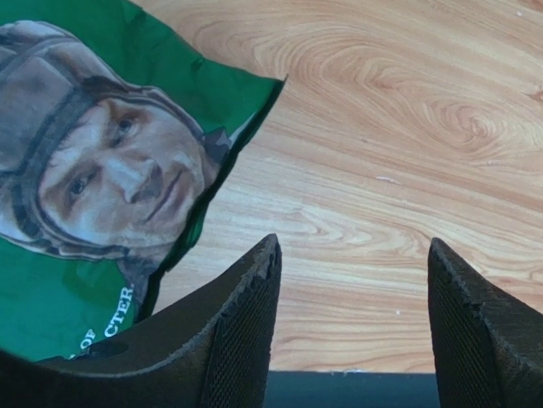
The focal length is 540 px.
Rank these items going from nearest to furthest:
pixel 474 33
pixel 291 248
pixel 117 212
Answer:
pixel 117 212, pixel 291 248, pixel 474 33

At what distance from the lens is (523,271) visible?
14.59 inches

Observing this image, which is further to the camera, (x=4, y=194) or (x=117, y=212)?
(x=117, y=212)

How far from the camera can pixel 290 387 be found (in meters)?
0.313

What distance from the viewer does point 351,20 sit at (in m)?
0.298

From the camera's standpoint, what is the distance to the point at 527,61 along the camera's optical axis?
350 mm

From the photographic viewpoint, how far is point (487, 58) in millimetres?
336

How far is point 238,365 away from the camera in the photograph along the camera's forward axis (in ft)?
0.328

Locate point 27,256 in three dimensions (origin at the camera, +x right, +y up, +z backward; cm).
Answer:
(-7.9, -1.7, -19.1)

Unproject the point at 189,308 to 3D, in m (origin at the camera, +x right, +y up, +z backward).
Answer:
(-0.014, -0.018, -0.099)

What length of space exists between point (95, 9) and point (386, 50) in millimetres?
165

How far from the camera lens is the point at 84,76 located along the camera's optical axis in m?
0.197

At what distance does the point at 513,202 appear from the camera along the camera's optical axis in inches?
14.16

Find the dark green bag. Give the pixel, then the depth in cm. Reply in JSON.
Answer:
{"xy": [6, 128], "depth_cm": 18.1}

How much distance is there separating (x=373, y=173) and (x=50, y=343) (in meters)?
0.189

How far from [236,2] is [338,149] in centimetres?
9.6

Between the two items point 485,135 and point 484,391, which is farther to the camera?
point 485,135

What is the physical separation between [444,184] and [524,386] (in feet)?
0.941
